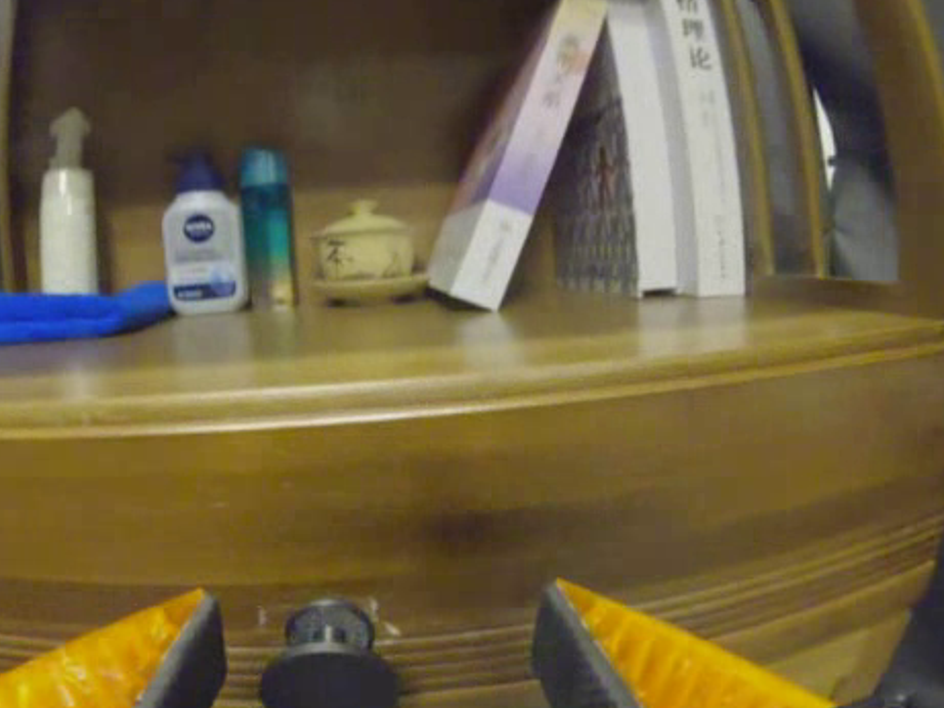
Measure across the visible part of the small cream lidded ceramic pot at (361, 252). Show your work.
Actual span: about 7.2 cm
Edge pixels: (314, 262), (415, 242)
Span in the image = sqrt((415 - 314)^2 + (262 - 242)^2) = 103 px
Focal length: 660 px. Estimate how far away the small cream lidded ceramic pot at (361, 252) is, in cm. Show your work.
Depth = focal length * actual span / span in the image = 660 * 7.2 / 103 = 46.1 cm
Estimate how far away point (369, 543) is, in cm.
18.2
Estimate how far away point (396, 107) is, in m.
0.501
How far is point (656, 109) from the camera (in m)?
0.342
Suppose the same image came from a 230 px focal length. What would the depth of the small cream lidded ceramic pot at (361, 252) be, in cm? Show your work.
Depth = focal length * actual span / span in the image = 230 * 7.2 / 103 = 16.1 cm
